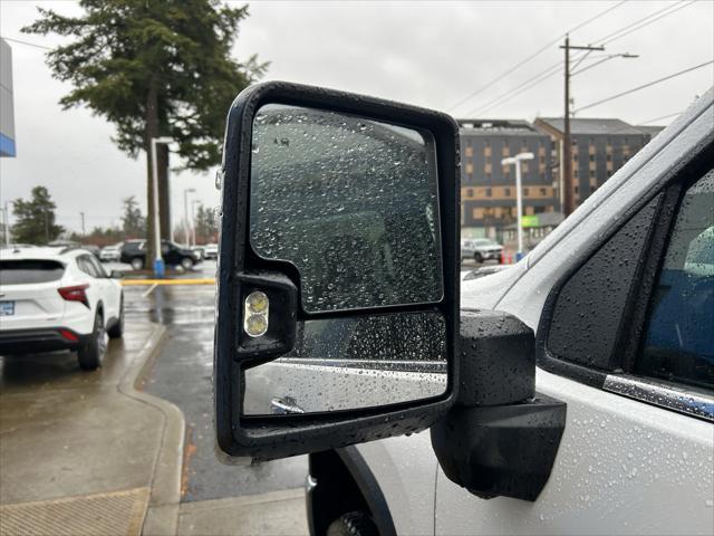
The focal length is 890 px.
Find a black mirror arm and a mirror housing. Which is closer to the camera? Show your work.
Black mirror arm: pixel (498, 413), depth: about 98.7 cm
Mirror housing: pixel (250, 266), depth: about 86.7 cm
Depths: 86.7 < 98.7
Closer: mirror housing
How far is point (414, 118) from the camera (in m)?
0.962
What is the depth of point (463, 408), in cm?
99.2
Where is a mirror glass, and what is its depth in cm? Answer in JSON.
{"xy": [348, 258], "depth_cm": 93.6}
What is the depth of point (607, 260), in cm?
101.2
